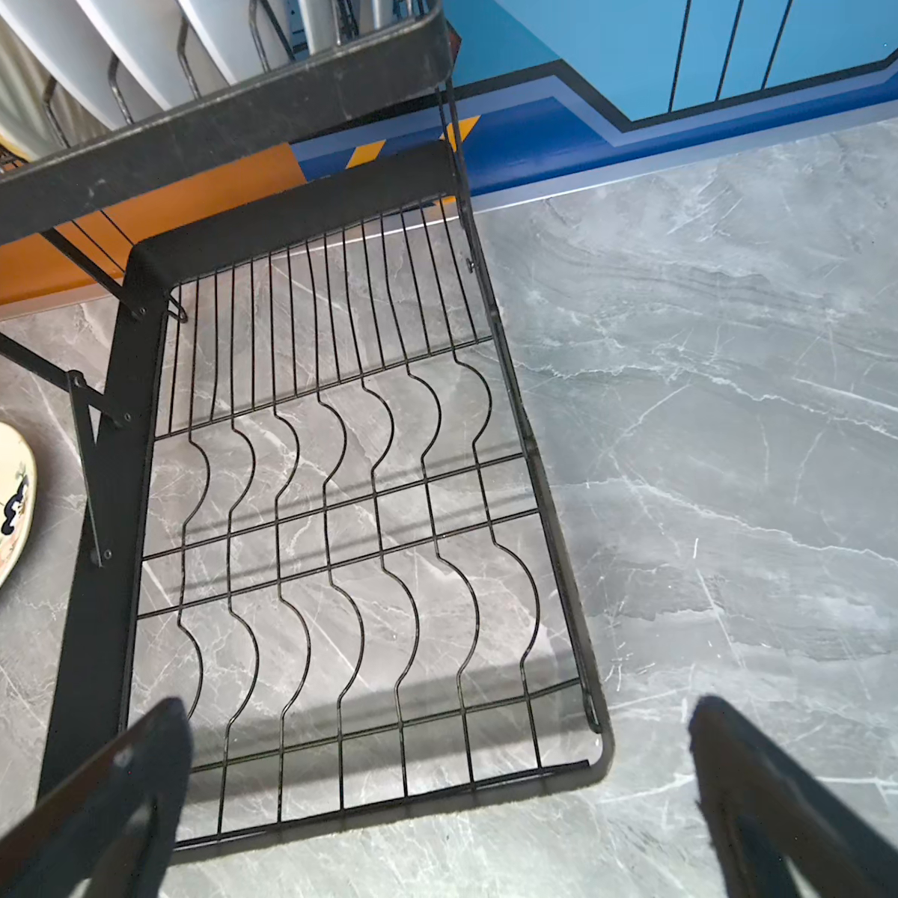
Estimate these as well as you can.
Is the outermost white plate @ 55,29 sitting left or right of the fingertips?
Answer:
left
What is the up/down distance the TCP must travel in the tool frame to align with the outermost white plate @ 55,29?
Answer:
12.0 cm up
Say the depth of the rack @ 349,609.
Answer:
33.2 cm
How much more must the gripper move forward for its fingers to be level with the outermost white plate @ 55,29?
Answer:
10.5 cm
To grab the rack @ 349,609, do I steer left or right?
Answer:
left
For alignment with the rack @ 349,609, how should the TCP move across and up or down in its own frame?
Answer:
6.3 cm left, 15.4 cm down
